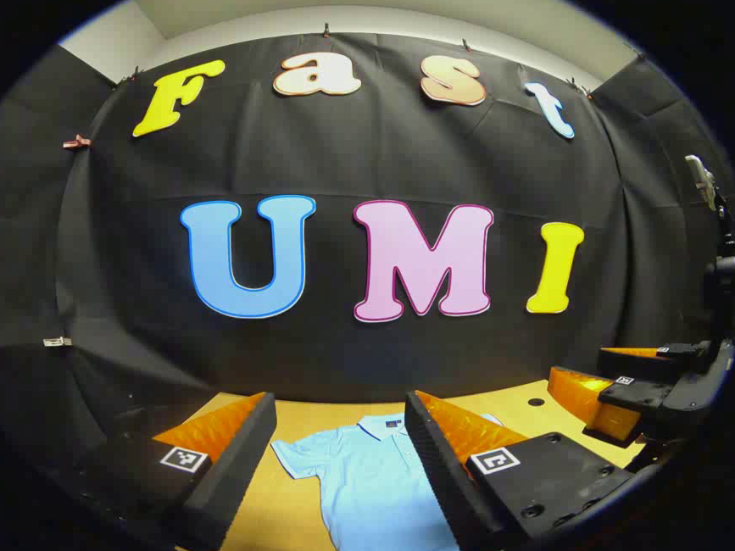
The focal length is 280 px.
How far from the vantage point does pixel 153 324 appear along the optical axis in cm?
56.8

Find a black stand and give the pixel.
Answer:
[721, 252]

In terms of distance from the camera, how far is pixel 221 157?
1.827 ft

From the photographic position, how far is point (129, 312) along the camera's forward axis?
54.6cm

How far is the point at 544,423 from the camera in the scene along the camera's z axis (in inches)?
19.67

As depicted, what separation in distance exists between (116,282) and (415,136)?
950 mm

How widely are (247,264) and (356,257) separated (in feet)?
0.826

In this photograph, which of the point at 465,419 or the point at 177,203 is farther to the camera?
the point at 177,203

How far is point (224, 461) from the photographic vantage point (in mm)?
65

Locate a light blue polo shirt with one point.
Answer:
(370, 485)

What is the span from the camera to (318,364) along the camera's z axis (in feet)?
2.174

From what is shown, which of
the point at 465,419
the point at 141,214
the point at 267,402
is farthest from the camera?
the point at 141,214

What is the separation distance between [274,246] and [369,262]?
21.8cm

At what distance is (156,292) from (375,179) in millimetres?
652

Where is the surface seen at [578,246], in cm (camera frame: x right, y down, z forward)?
(67.6, -10.3, 67.4)

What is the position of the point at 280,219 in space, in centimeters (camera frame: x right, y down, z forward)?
(-19.5, -14.2, 58.3)

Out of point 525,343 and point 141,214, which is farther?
point 525,343

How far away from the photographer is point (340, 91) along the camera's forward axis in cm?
59.5

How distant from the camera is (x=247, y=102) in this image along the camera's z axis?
1.817 ft
